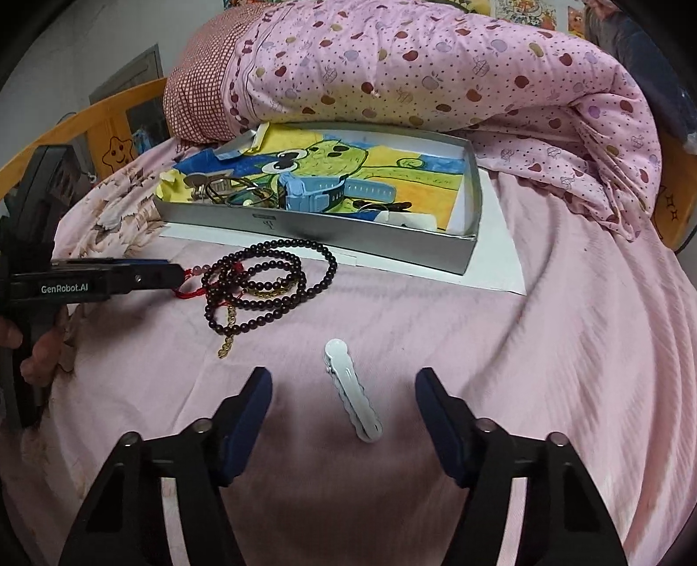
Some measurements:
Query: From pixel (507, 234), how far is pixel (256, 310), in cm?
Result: 23.2cm.
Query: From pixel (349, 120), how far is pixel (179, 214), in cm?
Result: 27.7cm.
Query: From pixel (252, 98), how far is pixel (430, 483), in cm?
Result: 48.9cm.
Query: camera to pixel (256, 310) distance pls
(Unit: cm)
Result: 17.3cm.
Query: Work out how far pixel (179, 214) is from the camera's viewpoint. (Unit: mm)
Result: 250mm.
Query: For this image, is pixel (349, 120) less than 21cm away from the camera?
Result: Nope.
